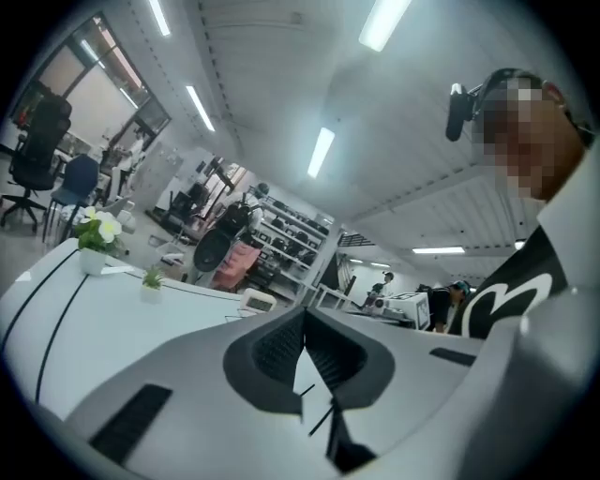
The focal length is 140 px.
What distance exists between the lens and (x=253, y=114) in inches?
80.41

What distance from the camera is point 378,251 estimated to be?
16.312 feet

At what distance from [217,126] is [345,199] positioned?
11.827ft

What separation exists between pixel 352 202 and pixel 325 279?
11.473 ft

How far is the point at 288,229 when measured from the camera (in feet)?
11.771

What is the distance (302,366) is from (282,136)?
122.48 inches

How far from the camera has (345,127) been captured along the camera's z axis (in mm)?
1629

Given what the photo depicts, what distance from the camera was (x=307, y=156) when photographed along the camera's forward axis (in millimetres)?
2597

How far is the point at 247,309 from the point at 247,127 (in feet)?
11.251

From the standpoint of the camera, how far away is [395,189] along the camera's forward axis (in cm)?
221.0

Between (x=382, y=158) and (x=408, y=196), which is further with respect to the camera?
(x=408, y=196)

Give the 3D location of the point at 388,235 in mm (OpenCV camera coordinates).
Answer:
(2500, -110, 3757)

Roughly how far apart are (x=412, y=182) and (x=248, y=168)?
162.57 inches

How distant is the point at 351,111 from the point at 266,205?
2.704m

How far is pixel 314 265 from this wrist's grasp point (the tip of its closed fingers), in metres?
3.497

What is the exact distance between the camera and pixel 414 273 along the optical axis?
13.484 ft

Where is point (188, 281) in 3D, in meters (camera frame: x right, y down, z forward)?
(-1.367, 0.509, 1.408)

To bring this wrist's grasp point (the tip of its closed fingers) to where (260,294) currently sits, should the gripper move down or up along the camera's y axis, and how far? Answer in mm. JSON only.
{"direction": "down", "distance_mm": 174}

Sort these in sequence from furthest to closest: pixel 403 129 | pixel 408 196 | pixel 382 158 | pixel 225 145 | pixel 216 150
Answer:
pixel 216 150 > pixel 225 145 > pixel 408 196 > pixel 382 158 > pixel 403 129

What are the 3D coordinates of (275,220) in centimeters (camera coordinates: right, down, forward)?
(-69.5, -48.1, 356.6)

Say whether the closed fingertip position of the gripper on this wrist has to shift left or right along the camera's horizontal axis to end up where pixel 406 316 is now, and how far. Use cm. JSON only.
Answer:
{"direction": "right", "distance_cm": 16.8}

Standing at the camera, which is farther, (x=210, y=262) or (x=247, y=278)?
(x=247, y=278)

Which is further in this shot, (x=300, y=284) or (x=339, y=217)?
(x=339, y=217)

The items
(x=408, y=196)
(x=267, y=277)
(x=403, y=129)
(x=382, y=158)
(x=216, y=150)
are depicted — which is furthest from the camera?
(x=216, y=150)

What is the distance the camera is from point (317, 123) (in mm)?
1775

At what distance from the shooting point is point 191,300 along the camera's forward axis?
0.362 metres

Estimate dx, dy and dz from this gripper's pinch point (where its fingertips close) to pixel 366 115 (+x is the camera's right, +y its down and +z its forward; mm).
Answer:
(774, -1578, 1218)
